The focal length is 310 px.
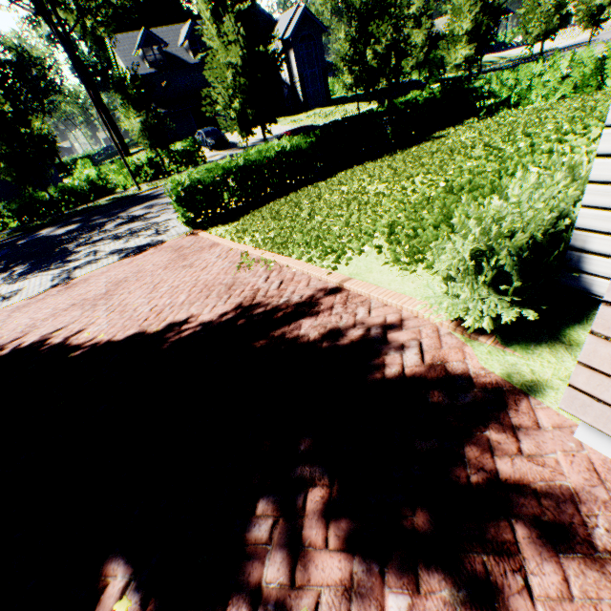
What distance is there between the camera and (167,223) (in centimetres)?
1255

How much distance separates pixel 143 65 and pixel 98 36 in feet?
34.5

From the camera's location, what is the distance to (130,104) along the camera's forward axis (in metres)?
18.0

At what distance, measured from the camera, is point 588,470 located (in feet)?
5.74

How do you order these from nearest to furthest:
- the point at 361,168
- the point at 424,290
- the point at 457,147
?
the point at 424,290
the point at 457,147
the point at 361,168

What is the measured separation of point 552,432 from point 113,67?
8741 centimetres

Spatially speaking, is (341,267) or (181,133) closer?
(341,267)

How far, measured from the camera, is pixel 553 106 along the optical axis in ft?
35.4

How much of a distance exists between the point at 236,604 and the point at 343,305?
2811 millimetres

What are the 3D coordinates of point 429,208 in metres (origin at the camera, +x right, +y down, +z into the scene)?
(1.90, -1.49, 4.70)

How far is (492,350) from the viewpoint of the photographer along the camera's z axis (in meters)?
2.55

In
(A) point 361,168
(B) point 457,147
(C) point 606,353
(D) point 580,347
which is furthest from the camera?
(A) point 361,168

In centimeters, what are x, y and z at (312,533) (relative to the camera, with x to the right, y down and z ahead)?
(4, 137, 183)

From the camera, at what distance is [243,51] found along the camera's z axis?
36.1 feet

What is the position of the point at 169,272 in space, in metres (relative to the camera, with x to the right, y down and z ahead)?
(-3.25, -0.79, 7.29)

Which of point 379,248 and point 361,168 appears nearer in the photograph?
point 379,248

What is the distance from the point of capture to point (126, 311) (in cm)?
580

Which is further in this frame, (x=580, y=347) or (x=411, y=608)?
(x=580, y=347)

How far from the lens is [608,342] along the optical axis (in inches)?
54.3

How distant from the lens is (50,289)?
958 centimetres

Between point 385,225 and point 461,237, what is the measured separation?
321 centimetres

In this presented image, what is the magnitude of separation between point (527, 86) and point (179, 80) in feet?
115

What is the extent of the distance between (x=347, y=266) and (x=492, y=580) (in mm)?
3722
